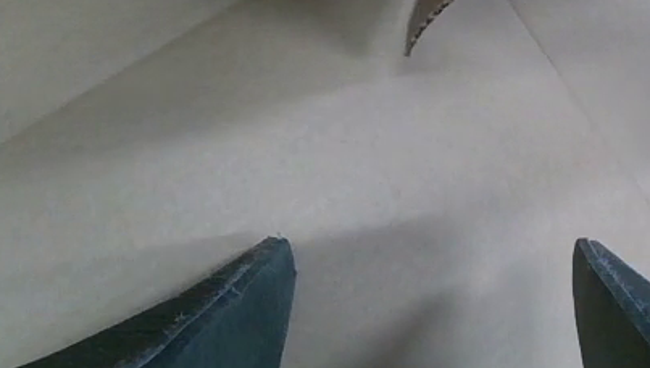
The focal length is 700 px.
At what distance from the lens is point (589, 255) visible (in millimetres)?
125

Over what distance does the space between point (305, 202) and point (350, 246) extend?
14 mm

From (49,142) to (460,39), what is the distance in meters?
0.098

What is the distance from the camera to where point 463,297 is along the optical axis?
0.169 meters

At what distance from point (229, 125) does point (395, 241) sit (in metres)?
0.046

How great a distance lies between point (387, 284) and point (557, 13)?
92 millimetres

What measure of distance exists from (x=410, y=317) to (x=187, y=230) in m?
0.054

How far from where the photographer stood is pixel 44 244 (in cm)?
14.6

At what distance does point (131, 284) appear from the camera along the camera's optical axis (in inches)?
5.87

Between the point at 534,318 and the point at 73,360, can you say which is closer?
the point at 73,360

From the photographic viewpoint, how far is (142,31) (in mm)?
157

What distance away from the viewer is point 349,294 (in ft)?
0.529

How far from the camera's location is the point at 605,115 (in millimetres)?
191

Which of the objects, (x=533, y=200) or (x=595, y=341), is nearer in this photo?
(x=595, y=341)

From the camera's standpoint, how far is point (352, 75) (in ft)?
0.554

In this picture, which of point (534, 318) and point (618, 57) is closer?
point (534, 318)

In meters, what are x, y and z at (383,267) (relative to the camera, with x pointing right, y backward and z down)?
(0.014, -0.165, 0.019)

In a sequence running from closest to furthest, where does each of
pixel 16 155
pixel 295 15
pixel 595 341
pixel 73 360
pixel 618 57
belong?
pixel 73 360 < pixel 595 341 < pixel 16 155 < pixel 295 15 < pixel 618 57

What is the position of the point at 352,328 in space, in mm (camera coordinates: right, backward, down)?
(7, -160, 33)

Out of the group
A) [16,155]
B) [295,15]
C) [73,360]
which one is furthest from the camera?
[295,15]

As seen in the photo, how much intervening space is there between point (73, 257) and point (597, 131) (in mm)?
135

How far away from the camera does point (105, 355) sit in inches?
3.63

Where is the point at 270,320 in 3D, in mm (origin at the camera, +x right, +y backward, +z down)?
(-9, -135, 25)
